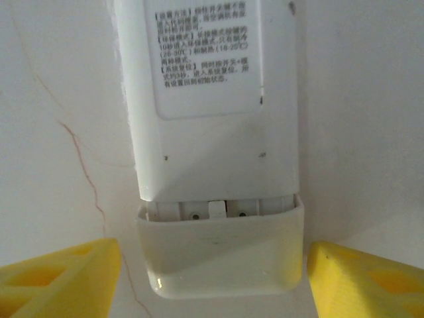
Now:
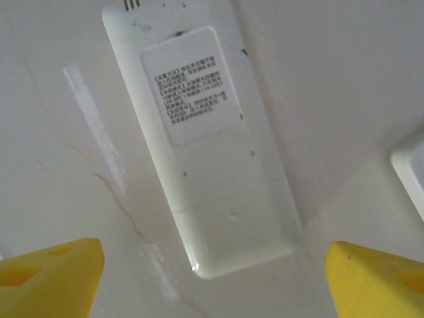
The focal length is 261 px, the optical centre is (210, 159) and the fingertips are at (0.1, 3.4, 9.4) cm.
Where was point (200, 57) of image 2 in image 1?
[225, 0]
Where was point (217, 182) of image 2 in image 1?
[205, 180]
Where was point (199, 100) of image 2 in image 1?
[209, 62]
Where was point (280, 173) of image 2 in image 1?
[292, 190]
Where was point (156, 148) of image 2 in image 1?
[137, 113]
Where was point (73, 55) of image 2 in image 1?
out of view
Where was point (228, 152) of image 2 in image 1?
[231, 143]
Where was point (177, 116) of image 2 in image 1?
[173, 78]
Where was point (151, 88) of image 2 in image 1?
[147, 28]
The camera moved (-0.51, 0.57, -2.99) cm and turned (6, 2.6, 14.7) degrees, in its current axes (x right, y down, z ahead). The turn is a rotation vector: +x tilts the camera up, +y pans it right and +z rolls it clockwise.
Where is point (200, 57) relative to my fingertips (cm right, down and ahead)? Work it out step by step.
Match in image 1: (225, 0)
Lens distortion: small
Without the rotation = (225, 0) rotated by (-6, -2.6, -14.7) degrees = (177, 38)
Disparity in x = 177 - 200 = -23 px
Pixels from centre = 177 - 210 = -33 px
Depth = (focal length * move right - pixels from centre * move ahead) / disparity = (261 * (-0.51) - (-33) * (-2.99)) / (-23) = (-133.11 - 98.67) / (-23) = -231.78 / (-23) = 10.1 cm
Right of the camera = (x - centre x) * depth / focal length = (200 - 210) * 10.1 / 261 = -0.4 cm
Down from the camera = (y - centre y) * depth / focal length = (57 - 159) * 10.1 / 261 = -3.9 cm
From the fingertips = (right, down, depth) - fingertips = (-0.4, -3.9, 10.1) - (0.1, 3.4, 9.4) = (-0.5, -7.3, 0.7) cm
Between the fingers? no
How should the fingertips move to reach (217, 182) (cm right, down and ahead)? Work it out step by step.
Match in image 1: (205, 180)
Lens distortion: small
Without the rotation = (205, 180) rotated by (-6, -2.6, -14.7) degrees = (202, 210)
Disparity in y = 210 - 182 = 28 px
Pixels from centre = 210 - 159 = 51 px
Depth = (focal length * move down - pixels from centre * move ahead) / disparity = (261 * 0.57 - 51 * (-2.99)) / 28 = (148.77 - (-152.49)) / 28 = 301.26 / 28 = 10.8 cm
Right of the camera = (x - centre x) * depth / focal length = (217 - 210) * 10.8 / 261 = 0.3 cm
Down from the camera = (y - centre y) * depth / focal length = (182 - 159) * 10.8 / 261 = 1.0 cm
From the fingertips = (right, down, depth) - fingertips = (0.3, 1.0, 10.8) - (0.1, 3.4, 9.4) = (0.2, -2.4, 1.4) cm
Between the fingers? no
